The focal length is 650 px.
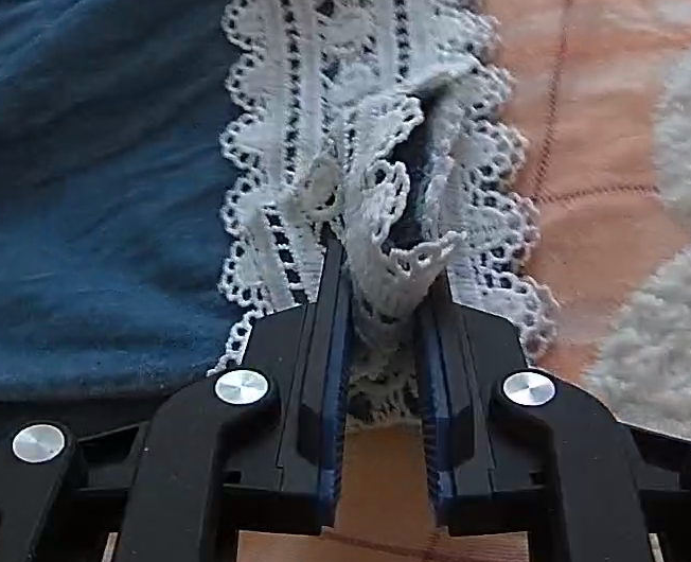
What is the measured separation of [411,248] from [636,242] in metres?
0.048

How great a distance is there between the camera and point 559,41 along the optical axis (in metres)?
0.149

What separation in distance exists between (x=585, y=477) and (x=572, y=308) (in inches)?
2.46

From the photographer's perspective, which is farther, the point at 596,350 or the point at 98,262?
the point at 98,262

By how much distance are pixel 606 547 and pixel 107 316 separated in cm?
13.5

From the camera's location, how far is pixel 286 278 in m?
0.140

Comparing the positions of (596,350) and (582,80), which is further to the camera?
(582,80)

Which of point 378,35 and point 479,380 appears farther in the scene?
point 378,35

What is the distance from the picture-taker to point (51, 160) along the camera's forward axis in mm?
197

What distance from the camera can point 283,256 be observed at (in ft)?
0.471

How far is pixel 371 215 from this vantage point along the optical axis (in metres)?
0.119

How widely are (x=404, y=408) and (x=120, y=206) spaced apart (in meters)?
0.103

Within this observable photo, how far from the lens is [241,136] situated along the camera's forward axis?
168 mm

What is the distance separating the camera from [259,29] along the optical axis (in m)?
0.173

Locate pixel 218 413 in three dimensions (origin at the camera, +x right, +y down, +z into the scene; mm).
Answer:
(-15, 17, 79)

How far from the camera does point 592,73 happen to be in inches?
5.58

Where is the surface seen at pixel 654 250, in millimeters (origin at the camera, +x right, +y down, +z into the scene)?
(62, -4, 121)
